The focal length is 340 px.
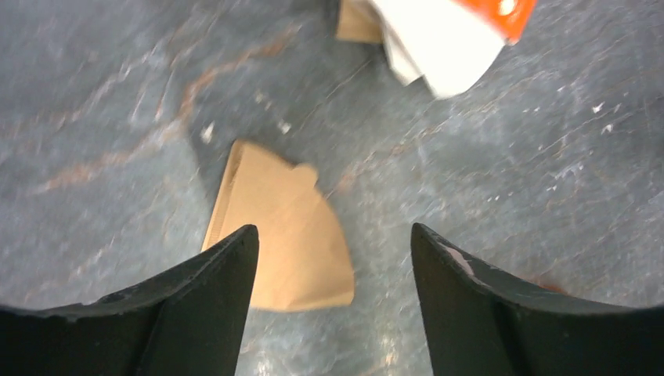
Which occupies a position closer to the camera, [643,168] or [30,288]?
[30,288]

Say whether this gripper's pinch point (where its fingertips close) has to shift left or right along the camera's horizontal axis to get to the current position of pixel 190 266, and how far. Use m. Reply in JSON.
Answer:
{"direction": "left", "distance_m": 0.040}

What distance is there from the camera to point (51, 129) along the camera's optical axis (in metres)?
0.187

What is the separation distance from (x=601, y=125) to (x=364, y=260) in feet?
0.788

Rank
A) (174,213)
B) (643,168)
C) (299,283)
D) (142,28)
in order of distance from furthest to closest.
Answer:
(643,168) > (299,283) > (174,213) > (142,28)

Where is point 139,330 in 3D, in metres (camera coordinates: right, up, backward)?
(-0.036, -0.026, -0.060)

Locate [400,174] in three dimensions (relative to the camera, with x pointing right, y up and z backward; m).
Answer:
(0.047, 0.011, -0.252)

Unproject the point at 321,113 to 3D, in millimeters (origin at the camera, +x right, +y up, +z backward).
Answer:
(-11, 50, -225)

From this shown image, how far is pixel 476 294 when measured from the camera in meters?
0.080

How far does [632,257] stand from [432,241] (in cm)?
36.4

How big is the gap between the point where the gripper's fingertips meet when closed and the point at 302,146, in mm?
93

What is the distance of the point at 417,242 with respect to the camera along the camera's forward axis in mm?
137

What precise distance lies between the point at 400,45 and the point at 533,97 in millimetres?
143

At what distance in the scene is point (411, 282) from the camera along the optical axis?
0.280 meters

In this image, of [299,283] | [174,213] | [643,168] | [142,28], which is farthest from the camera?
[643,168]

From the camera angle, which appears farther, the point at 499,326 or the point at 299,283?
the point at 299,283

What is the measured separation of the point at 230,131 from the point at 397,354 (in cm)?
23.3

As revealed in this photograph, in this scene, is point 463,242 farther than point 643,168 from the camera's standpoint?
No

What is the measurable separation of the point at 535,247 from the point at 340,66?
24.2 centimetres

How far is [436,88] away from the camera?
206mm

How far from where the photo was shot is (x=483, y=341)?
0.076 m

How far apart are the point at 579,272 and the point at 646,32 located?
221 millimetres

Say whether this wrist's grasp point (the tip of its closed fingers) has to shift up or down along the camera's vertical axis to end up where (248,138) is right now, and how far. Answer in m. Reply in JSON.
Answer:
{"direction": "up", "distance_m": 0.051}

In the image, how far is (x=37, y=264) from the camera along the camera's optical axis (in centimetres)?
20.2

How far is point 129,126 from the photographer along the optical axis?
7.74 inches

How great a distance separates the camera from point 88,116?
19.0 centimetres

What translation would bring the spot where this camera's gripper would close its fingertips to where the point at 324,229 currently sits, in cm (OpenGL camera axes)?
(-0.7, -1.0, -9.0)
